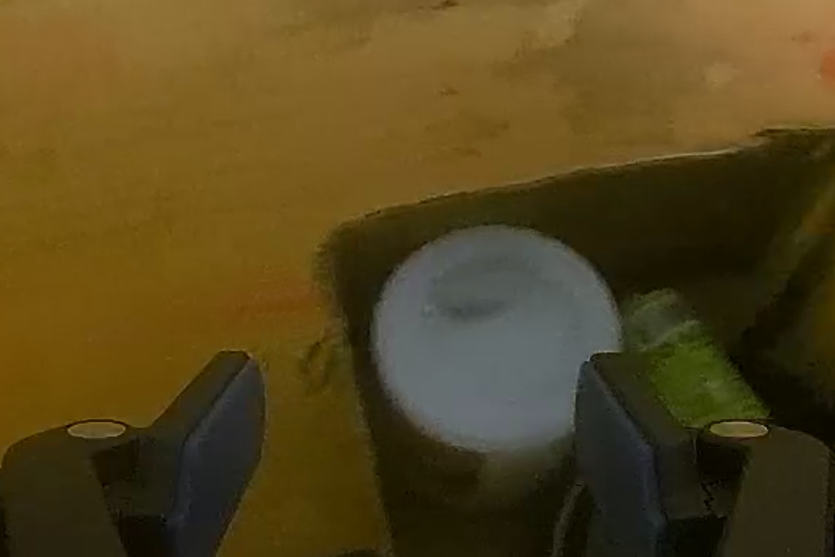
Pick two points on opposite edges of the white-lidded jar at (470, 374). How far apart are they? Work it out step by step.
True size ≈ 5.9 cm
Endpoints: (424, 467), (540, 234)
Size in the image = √((540 - 424)² + (467 - 234)²) = 260 px
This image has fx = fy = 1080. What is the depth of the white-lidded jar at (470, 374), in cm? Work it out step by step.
Distance = focal length × true size / size in the image = 1080 × 5.9 / 260 = 24.5 cm
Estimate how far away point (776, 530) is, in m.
0.083
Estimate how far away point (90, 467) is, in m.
0.097
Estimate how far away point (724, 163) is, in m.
0.253
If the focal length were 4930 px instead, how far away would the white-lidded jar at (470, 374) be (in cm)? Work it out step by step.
Distance = focal length × true size / size in the image = 4930 × 5.9 / 260 = 111.9 cm
